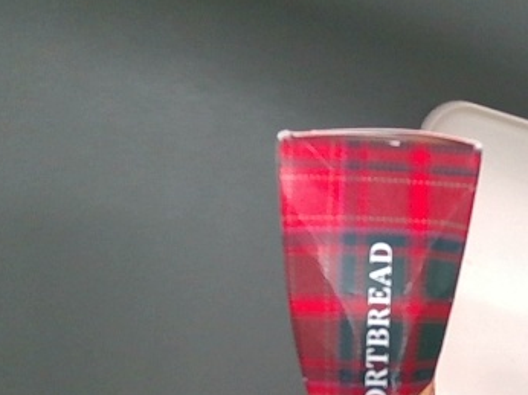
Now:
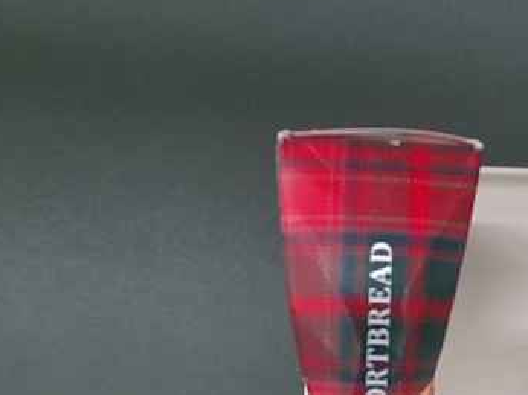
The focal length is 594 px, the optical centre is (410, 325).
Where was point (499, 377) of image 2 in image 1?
[505, 242]
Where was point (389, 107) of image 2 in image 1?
[486, 77]
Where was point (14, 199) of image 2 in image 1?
[271, 72]
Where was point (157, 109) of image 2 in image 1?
[361, 43]
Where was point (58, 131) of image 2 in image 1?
[304, 41]
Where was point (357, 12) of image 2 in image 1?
[482, 19]
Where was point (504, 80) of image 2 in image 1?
out of view
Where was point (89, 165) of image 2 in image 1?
[316, 65]
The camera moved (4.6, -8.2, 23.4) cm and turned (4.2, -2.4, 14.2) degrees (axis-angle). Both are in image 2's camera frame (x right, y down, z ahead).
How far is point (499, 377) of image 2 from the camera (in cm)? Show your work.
Same point in image 1: (505, 242)
Lens distortion: small
With the camera's turn undone = (505, 242) rotated by (-4.2, 2.4, -14.2) degrees = (512, 261)
Parallax in y = 261 − 377 = -116 px
Pixels from centre = 261 − 325 = -64 px
Depth = (focal length × move down − pixels from centre × move ahead) ÷ parallax = (594 × (-8.2) − (-64) × 23.4) ÷ (-116) = (-4870.8 − (-1497.6)) ÷ (-116) = -3373.2 ÷ (-116) = 29.1 cm
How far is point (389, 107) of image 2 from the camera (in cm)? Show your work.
Same point in image 1: (486, 77)
Lens distortion: small
With the camera's turn undone = (486, 77) rotated by (-4.2, 2.4, -14.2) degrees = (452, 112)
Parallax in x = 452 − 389 = 63 px
Pixels from centre = 452 − 410 = 42 px
Depth = (focal length × move right − pixels from centre × move ahead) ÷ parallax = (594 × 4.6 − 42 × 23.4) ÷ 63 = (2732.4 − 982.8) ÷ 63 = 1749.6 ÷ 63 = 27.8 cm
